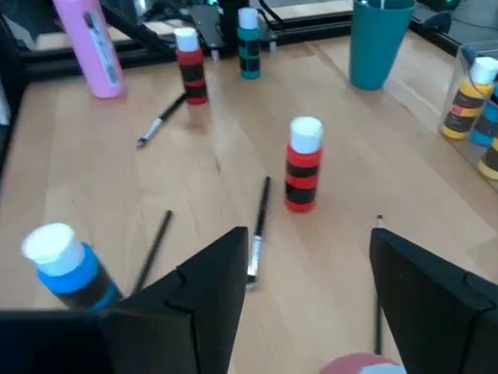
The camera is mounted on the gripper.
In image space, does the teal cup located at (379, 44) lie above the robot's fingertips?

Yes.

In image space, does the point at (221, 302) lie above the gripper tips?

No.

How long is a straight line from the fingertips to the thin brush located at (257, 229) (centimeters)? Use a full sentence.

The Euclidean distance from the gripper fingertips to the thin brush located at (257, 229) is 22.4 centimeters.

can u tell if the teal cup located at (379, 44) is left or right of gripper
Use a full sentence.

Relative to the gripper, the teal cup located at (379, 44) is on the right.

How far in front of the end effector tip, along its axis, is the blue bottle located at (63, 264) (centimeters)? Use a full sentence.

Counting only the direction the gripper points, the blue bottle located at (63, 264) is ahead of the jaw tips by 7.9 centimeters.

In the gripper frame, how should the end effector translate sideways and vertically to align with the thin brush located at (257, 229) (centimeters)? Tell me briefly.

It's 3.4 centimeters to the left and 10.1 centimeters down.

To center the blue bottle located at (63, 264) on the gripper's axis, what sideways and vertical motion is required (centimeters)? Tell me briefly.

Go 14.5 centimeters to the left and 6.3 centimeters down.

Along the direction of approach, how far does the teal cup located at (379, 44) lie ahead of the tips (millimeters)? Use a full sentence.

Ignoring sideways offset, the teal cup located at (379, 44) is ahead of the fingertips along the tool axis by 414 millimeters.

